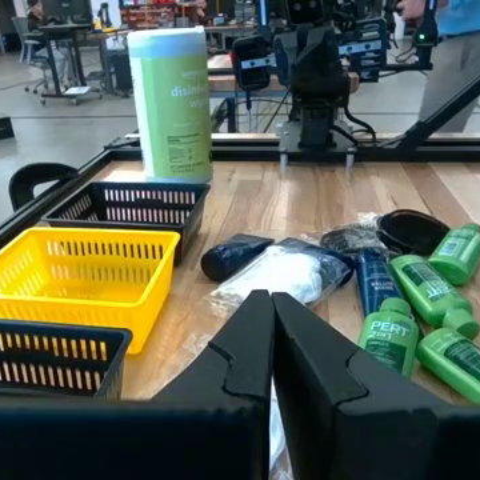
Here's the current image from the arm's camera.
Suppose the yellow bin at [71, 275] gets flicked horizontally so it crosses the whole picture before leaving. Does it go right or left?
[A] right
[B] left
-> A
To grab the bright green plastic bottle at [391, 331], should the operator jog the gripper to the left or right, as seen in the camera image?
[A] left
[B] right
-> B
